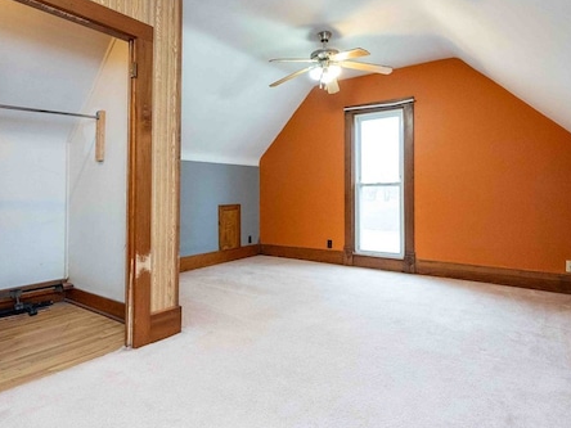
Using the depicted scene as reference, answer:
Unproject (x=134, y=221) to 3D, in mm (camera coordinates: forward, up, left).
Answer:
(2288, -49, 931)

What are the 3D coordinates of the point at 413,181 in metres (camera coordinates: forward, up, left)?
(4.34, 0.40, -1.61)

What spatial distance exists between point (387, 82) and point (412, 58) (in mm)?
481

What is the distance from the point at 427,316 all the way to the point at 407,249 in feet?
5.60

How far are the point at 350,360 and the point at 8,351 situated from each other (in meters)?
2.09

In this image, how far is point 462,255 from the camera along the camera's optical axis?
399cm

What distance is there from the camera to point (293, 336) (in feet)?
7.96

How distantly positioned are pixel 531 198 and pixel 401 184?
1.43 m

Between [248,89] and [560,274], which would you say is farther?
[248,89]

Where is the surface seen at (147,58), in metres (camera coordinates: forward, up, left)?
(2.33, 0.98, 0.86)

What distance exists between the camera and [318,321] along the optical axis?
270 centimetres

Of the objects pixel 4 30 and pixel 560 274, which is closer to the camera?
pixel 4 30

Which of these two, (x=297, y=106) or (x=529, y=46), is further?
(x=297, y=106)

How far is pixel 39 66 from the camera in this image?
2.89m

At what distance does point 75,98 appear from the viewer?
3125 millimetres

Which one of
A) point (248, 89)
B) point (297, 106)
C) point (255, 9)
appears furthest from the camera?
point (297, 106)

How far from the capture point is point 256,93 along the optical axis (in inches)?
180

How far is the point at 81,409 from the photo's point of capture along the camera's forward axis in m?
1.63

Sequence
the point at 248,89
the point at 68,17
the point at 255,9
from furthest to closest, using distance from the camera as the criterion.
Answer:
1. the point at 248,89
2. the point at 255,9
3. the point at 68,17

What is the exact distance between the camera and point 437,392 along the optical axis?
167 centimetres

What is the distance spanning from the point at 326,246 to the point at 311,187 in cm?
90

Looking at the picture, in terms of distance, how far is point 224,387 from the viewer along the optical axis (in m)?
1.78

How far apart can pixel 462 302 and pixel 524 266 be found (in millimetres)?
1067
